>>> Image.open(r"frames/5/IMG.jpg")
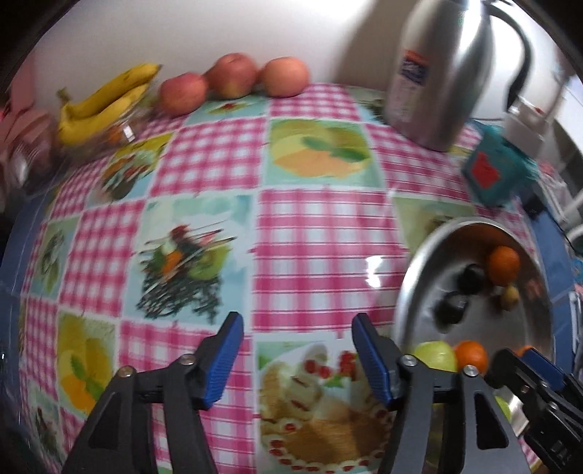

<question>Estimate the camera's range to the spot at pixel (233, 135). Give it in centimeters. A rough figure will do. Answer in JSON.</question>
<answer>{"estimate_cm": 23}</answer>
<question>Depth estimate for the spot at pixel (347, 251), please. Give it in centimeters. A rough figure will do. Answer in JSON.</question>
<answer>{"estimate_cm": 17}</answer>
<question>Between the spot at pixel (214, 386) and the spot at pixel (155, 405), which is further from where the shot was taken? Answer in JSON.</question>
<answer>{"estimate": "spot at pixel (155, 405)"}</answer>
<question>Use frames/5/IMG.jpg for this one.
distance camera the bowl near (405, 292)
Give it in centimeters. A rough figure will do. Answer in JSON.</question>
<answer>{"estimate_cm": 13}</answer>
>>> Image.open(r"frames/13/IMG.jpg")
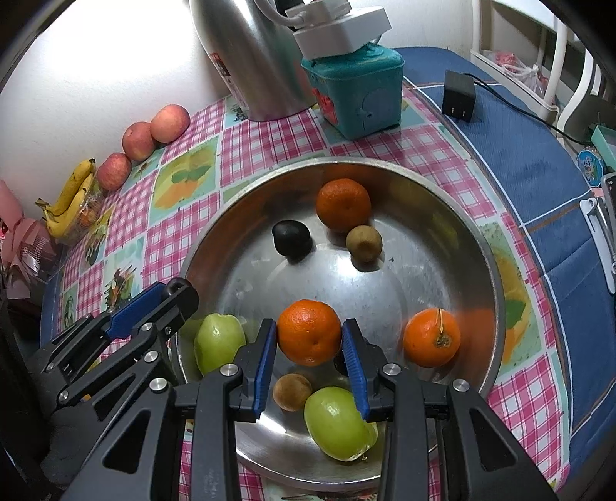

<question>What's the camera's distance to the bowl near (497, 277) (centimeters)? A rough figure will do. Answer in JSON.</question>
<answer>{"estimate_cm": 11}</answer>
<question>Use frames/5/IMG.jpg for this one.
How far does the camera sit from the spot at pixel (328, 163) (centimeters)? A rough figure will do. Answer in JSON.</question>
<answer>{"estimate_cm": 21}</answer>
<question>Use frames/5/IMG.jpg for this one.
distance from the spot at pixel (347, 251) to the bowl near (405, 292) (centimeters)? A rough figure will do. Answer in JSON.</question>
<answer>{"estimate_cm": 6}</answer>
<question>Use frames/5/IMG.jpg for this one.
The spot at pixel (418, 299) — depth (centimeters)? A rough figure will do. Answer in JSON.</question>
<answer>{"estimate_cm": 15}</answer>
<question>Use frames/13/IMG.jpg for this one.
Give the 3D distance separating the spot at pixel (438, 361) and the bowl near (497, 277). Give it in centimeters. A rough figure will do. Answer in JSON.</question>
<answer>{"estimate_cm": 6}</answer>
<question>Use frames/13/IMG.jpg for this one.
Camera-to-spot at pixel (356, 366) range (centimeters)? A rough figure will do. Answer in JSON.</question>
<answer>{"estimate_cm": 8}</answer>
